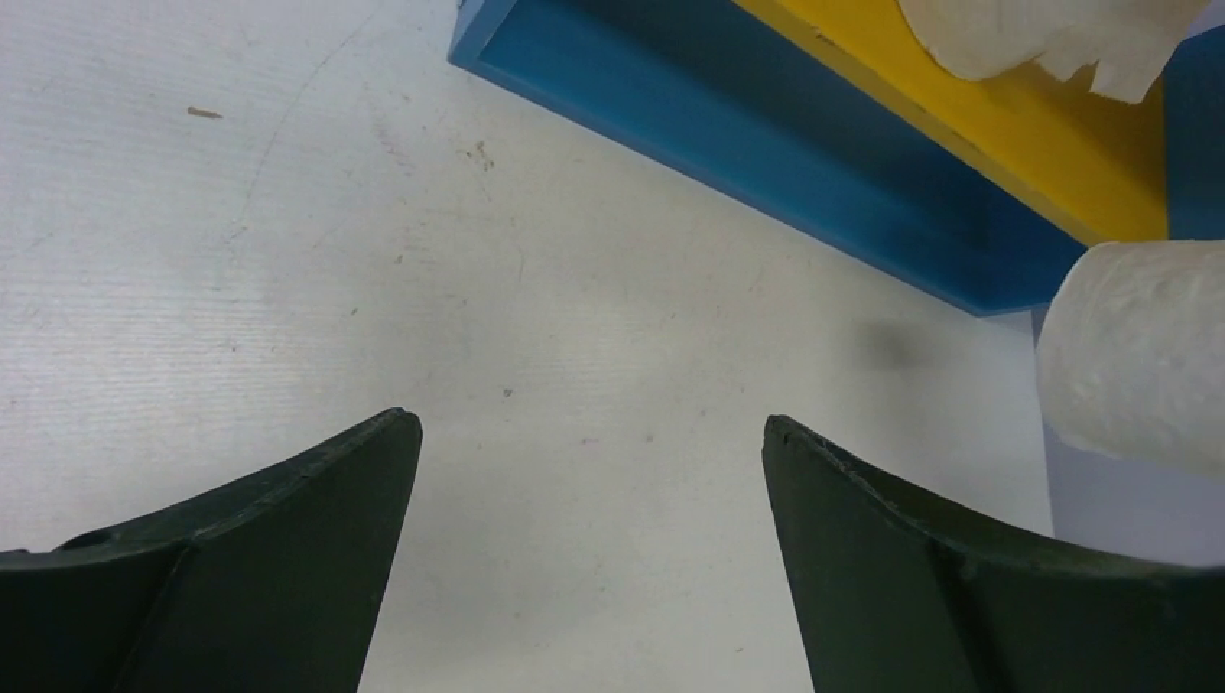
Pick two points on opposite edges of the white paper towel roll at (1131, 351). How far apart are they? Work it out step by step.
True size ~ 10.4 cm
Opposite edges: (1131, 244), (1131, 456)
Size in the image = 456 - 244 = 212 px
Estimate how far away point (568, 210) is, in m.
0.36
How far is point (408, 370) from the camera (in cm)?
30.4
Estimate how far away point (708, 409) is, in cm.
39.9
